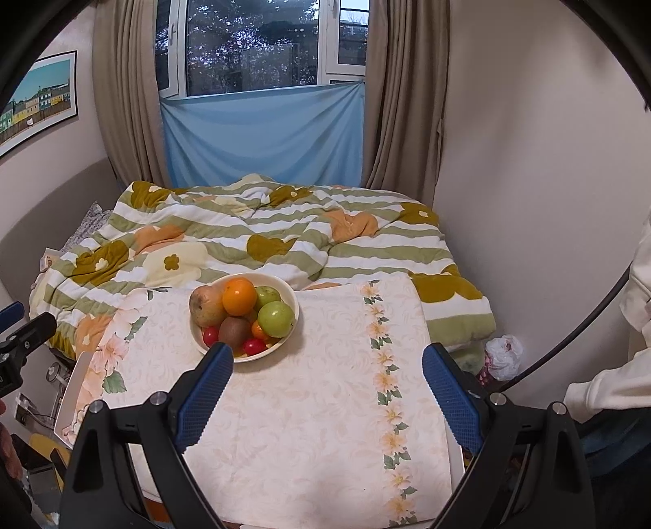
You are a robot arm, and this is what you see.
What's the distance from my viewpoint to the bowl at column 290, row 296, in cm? About 44 centimetres.
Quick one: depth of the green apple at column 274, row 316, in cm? Estimated at 35 centimetres.
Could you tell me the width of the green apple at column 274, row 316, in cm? Approximately 5 centimetres.
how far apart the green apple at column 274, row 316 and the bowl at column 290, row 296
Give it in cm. Straight line: 9 centimetres.
